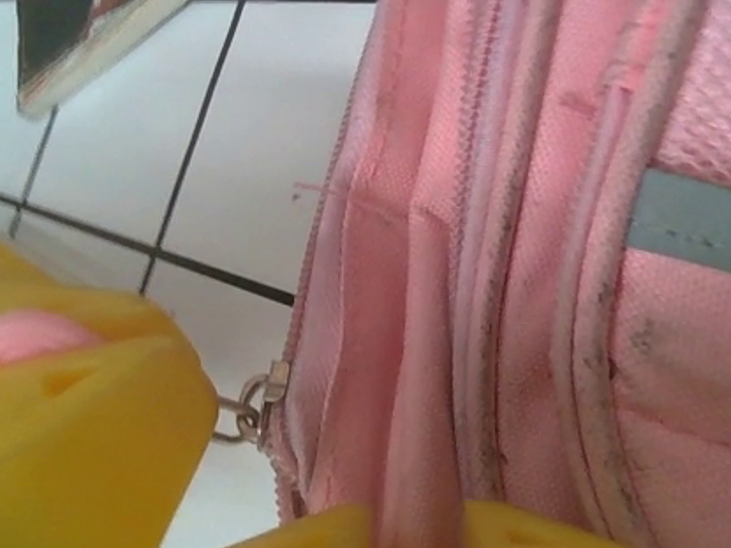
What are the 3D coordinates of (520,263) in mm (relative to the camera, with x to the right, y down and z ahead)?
(24, -2, 107)

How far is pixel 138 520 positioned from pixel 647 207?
7.9 cm

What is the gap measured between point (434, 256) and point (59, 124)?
26.1cm

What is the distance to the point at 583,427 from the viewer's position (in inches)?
4.02

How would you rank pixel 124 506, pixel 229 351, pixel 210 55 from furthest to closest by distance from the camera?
1. pixel 210 55
2. pixel 229 351
3. pixel 124 506

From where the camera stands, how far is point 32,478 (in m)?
0.075

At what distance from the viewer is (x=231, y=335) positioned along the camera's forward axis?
227mm

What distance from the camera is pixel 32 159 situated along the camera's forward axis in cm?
32.1

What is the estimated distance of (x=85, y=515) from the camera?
80mm

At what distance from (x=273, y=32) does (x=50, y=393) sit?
0.191 meters

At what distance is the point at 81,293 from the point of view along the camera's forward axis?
0.327 feet

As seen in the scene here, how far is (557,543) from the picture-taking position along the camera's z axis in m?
0.075

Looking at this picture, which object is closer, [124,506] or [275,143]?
[124,506]

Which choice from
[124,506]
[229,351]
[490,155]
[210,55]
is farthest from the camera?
[210,55]

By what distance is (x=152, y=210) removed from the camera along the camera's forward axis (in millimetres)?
264

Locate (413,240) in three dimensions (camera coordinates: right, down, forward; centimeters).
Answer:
(0.8, -0.5, 11.1)

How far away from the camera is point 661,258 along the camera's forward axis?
9.6 centimetres

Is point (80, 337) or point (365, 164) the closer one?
point (80, 337)

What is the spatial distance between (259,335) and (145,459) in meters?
0.133

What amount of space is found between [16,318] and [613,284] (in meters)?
0.082

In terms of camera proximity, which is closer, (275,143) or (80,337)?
(80,337)

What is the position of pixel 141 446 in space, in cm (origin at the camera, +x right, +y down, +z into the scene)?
(-2.8, 2.1, 8.7)

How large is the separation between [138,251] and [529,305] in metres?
0.192
